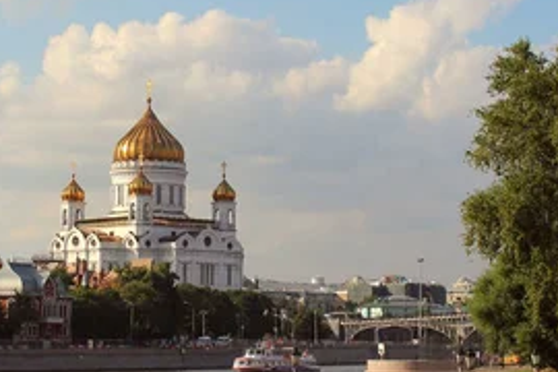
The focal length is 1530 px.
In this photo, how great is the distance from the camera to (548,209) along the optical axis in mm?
72184

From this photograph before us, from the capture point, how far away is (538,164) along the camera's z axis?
73.4 m

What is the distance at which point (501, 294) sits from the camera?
3163 inches

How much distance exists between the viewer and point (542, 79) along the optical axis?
74.3 meters

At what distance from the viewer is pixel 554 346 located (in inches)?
3099

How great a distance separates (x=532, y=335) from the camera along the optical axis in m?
77.9

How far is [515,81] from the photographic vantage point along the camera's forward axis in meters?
75.1

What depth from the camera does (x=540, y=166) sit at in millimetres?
73298

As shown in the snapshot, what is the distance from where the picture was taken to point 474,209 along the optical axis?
73.8 metres
